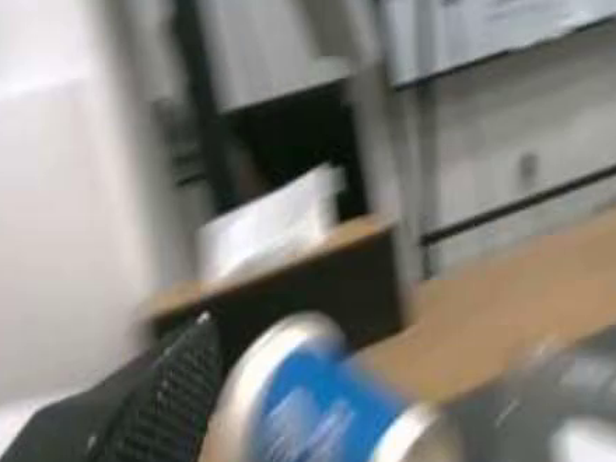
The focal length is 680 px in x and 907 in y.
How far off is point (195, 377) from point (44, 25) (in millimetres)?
573

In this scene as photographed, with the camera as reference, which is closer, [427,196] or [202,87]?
[202,87]

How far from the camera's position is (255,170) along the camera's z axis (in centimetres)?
260.2

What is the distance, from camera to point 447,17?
251.6cm

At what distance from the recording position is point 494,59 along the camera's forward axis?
101.91 inches

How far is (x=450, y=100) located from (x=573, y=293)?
2.216 metres

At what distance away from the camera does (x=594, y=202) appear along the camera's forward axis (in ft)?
9.567

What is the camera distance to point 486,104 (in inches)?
109.90

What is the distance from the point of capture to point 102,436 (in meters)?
0.091

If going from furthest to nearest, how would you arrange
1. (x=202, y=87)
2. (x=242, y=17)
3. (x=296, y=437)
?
(x=242, y=17) → (x=202, y=87) → (x=296, y=437)

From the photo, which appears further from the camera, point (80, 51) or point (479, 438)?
point (80, 51)

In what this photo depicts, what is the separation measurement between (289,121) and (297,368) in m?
2.318

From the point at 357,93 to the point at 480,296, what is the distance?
2.057 meters

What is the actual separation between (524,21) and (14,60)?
7.448 ft

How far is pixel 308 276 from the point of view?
0.597m

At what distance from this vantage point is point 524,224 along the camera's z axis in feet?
9.473

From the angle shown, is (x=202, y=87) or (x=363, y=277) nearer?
(x=363, y=277)

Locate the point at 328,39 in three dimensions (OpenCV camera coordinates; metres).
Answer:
(0.046, -0.284, 1.374)

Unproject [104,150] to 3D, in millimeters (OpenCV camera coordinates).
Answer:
(-173, -52, 638)

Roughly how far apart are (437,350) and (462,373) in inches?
2.13

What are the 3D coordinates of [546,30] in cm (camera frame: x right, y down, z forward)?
(94.1, -59.9, 257.7)

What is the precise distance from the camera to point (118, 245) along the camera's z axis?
0.643 m

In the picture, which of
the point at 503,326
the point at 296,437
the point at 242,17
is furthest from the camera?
the point at 242,17
